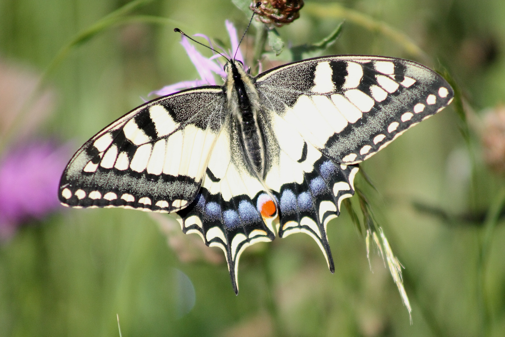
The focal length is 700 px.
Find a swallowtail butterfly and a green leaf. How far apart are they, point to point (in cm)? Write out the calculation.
Swallowtail butterfly: at (255, 149), depth: about 13.1 cm
Green leaf: at (316, 46), depth: about 12.6 cm
Gap across the image: about 2.1 cm
Depth gap = 13.1 - 12.6 = 0.5 cm
Total distance = sqrt(gap across the image^2 + depth gap^2) = sqrt(2.1^2 + 0.5^2) = 2.2 cm
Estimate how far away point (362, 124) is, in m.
0.12
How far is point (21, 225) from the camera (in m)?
0.17
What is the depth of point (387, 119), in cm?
12.0
